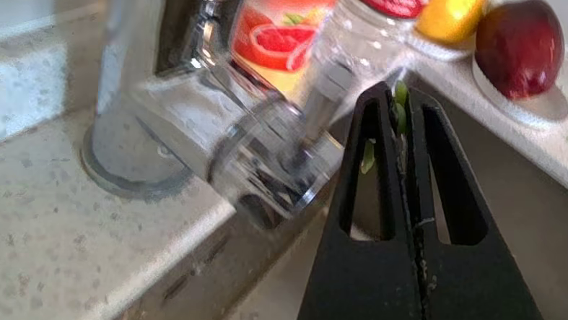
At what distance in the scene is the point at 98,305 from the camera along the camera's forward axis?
8.01 inches

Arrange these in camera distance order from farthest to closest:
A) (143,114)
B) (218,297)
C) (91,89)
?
1. (218,297)
2. (91,89)
3. (143,114)

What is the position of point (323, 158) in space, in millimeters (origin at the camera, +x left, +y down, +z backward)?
(-16, -1, -181)

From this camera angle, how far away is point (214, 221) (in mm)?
250

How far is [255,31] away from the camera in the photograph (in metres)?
0.272

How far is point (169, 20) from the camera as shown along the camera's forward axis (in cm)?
17.5

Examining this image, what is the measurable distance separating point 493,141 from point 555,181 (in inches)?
2.67

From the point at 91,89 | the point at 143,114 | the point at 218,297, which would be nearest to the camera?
the point at 143,114

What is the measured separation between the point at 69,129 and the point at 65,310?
93mm

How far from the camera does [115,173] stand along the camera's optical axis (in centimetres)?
23.4

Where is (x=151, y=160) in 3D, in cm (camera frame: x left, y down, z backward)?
(5.9, -0.1, -22.4)

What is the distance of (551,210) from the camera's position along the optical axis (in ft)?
1.387

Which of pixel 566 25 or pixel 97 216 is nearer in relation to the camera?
pixel 97 216

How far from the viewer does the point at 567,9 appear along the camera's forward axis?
1.414ft

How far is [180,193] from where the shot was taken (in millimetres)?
247

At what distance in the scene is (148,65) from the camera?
186 mm

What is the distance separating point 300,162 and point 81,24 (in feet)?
0.439

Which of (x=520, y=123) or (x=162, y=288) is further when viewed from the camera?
(x=520, y=123)

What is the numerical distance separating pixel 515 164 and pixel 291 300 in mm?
265

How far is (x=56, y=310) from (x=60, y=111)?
0.331 feet

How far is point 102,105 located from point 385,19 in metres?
0.192

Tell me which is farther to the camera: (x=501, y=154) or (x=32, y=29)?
(x=501, y=154)

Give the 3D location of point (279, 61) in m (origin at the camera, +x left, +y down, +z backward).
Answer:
(0.002, -0.061, -0.286)
